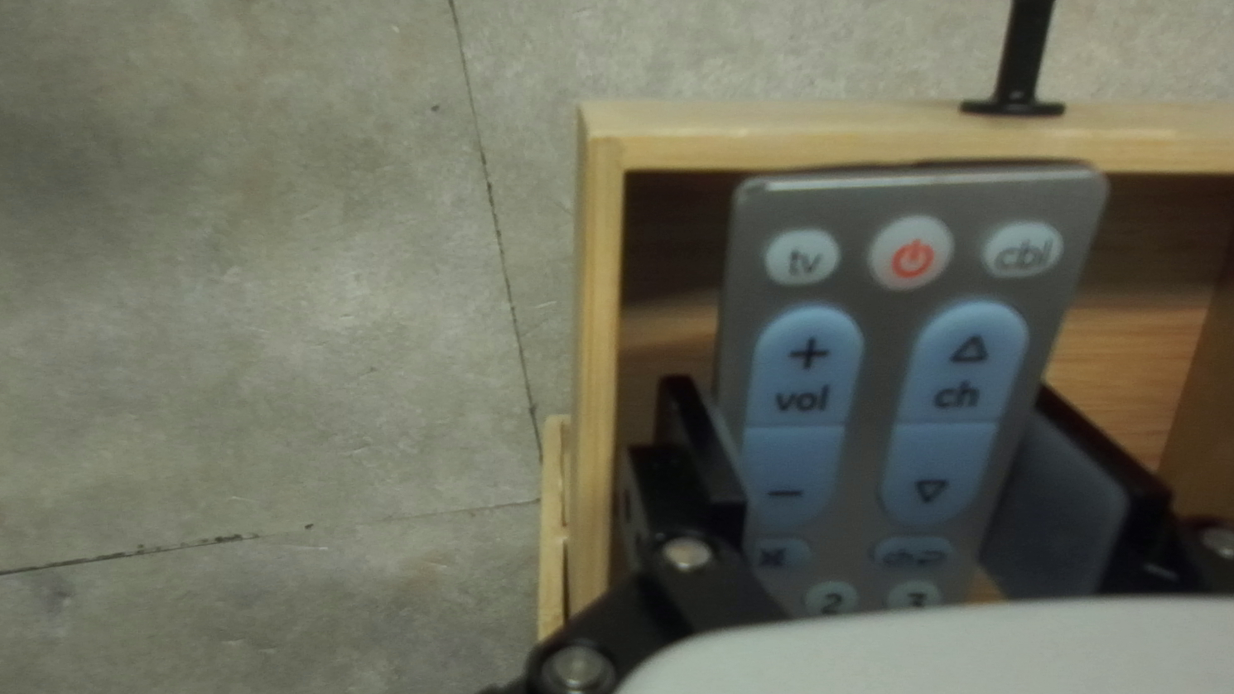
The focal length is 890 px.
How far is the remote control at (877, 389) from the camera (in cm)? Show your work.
Physical span ≈ 4.5 cm
Opposite edges: (715, 389), (1037, 389)
Span in the image = 1037 - 715 = 322 px
Distance from the camera = focal length * physical span / span in the image = 890 * 4.5 / 322 = 12.4 cm
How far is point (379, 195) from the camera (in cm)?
29.2
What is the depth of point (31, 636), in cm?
38.6
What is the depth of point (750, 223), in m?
0.122
